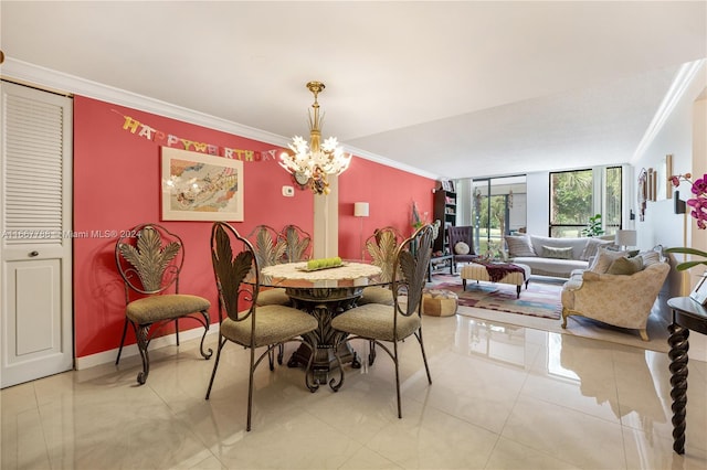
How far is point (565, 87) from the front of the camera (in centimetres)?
248

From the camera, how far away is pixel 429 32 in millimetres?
1790

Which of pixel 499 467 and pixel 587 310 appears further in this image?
pixel 587 310

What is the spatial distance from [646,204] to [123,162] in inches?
260

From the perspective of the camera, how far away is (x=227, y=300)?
5.99ft

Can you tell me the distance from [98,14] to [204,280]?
88.3 inches

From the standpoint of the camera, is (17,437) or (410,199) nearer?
(17,437)

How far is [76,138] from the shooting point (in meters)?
2.41

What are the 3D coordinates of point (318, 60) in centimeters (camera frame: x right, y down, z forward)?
(-23, -116, 210)

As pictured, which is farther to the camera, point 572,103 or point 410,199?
point 410,199

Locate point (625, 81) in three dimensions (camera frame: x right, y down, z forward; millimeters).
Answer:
(2327, -1317, 2705)

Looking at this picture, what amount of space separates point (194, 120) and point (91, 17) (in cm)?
141

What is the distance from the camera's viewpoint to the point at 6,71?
6.89ft

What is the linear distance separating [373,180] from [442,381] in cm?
388

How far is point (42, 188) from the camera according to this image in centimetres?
229

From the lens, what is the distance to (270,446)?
156 cm

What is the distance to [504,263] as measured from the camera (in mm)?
5102

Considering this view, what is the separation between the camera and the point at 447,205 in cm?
770

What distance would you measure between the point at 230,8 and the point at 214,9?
0.08 m

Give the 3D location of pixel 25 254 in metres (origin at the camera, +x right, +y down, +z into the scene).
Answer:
(-2.31, 0.14, 2.23)

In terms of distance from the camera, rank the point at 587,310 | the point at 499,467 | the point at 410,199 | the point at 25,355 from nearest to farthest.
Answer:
the point at 499,467 → the point at 25,355 → the point at 587,310 → the point at 410,199

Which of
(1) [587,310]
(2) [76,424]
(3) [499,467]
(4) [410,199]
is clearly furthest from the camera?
(4) [410,199]

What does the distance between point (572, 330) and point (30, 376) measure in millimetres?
4636
